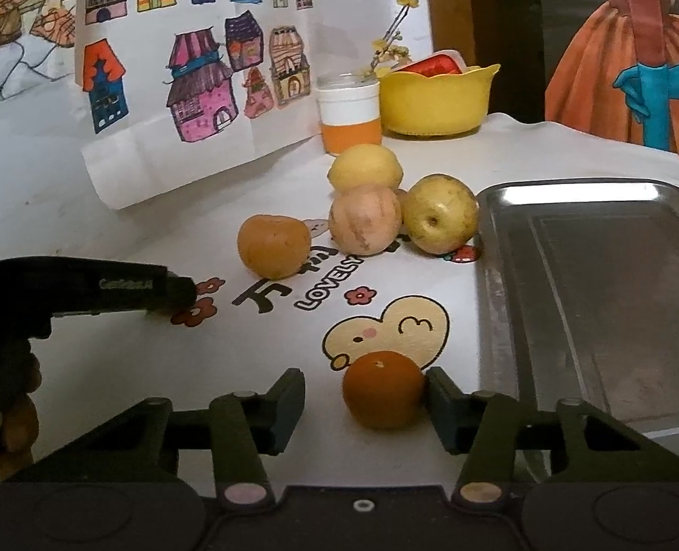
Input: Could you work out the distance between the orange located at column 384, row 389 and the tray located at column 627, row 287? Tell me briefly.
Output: approx 17.2 cm
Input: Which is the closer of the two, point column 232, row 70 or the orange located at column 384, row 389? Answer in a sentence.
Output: It's the orange located at column 384, row 389.
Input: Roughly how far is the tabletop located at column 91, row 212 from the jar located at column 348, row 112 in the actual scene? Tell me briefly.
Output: About 32.5 cm apart.
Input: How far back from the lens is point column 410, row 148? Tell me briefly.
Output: Estimated at 51.8 cm.
